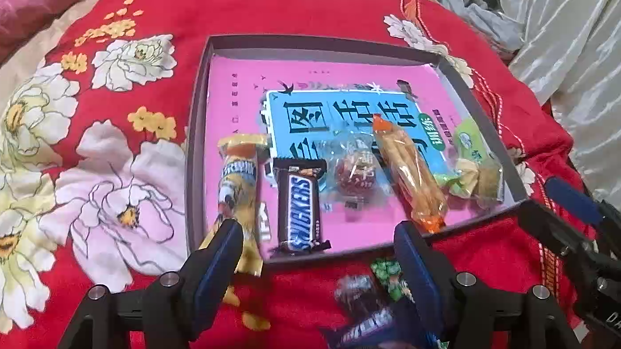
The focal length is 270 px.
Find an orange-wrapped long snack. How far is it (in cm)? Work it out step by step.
Position in the image: (411, 173)
Opposite edges: (392, 180), (426, 163)
Apparent size = sqrt((426 - 392)^2 + (180 - 163)^2) = 38 px
Physical size ≈ 2.9 cm
Depth = focal length * physical size / apparent size = 270 * 2.9 / 38 = 20.6 cm
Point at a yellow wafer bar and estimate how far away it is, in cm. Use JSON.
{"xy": [237, 182], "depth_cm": 16.6}
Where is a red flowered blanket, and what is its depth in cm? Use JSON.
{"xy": [104, 160], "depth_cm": 17.8}
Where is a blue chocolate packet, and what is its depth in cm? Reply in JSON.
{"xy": [384, 346], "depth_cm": 12.3}
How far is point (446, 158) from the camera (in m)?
0.26
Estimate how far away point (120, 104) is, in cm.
18.5
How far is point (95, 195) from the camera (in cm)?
16.4
